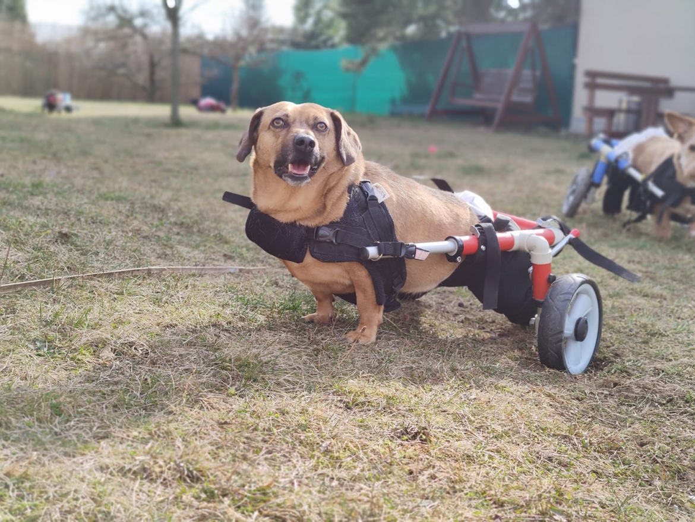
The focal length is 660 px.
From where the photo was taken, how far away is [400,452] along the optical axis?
83.5 inches

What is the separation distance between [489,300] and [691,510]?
1234 mm

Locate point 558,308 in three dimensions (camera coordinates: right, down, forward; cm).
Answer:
(92, 21, 289)

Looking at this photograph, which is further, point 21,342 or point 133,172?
point 133,172

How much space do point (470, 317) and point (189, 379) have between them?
6.05ft

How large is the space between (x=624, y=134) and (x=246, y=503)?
12.5 meters

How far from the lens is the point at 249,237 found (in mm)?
2973

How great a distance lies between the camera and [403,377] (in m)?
2.67

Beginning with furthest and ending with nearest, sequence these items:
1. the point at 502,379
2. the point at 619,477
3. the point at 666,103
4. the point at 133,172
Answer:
the point at 666,103
the point at 133,172
the point at 502,379
the point at 619,477

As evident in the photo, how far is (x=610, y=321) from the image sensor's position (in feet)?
12.1

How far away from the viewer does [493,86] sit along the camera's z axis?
15.5 m

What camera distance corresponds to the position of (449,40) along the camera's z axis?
19047mm

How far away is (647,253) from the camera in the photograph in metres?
5.19

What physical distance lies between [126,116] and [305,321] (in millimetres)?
13100

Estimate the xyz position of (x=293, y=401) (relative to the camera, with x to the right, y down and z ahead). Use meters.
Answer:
(-0.19, 0.49, 2.30)

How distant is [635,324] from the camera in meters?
3.62

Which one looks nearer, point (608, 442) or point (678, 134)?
point (608, 442)

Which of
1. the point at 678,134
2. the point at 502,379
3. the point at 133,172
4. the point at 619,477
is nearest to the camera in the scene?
the point at 619,477

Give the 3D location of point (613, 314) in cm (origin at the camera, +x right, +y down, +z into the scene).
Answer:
(153, 31, 379)

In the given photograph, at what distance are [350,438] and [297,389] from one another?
35 centimetres

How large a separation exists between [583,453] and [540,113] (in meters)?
15.8

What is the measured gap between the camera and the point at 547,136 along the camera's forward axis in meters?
14.8

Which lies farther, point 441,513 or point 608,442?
point 608,442
